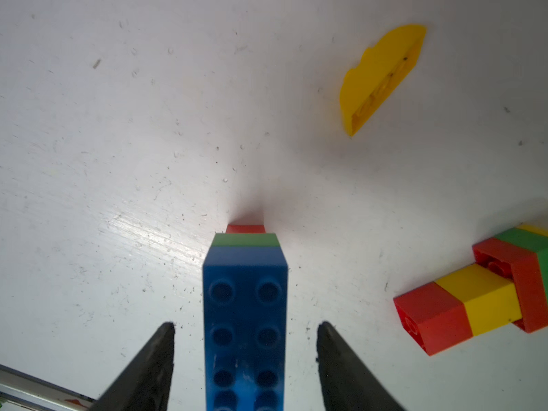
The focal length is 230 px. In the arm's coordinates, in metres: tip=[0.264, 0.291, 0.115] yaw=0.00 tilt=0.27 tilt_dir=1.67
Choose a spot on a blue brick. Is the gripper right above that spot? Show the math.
Blue brick: at (245, 277)
Going straight down, the gripper lands at: (247, 334)
Gap right in the picture ≈ -0.001 m
Gap up in the picture ≈ 0.028 m
Picture right, in the arm's axes = (cos(yaw), sin(yaw)) = (cos(0.00), sin(0.00)) = (1.000, 0.000)
Picture up, in the arm's axes = (-sin(yaw), cos(yaw)) = (0.000, 1.000)
Move = gap right × picture right + gap up × picture up = -0.001 × (1.000, 0.000) + 0.028 × (0.000, 1.000) = (-0.001, 0.028) m
Goal = tip + move = (0.264, 0.291) + (-0.001, 0.028) = (0.263, 0.319) m
Length of the move = √((-0.001)² + 0.028²) = 0.028 m
Lined up (within 0.02 m)? 0.028 ≥ 0.02, so no
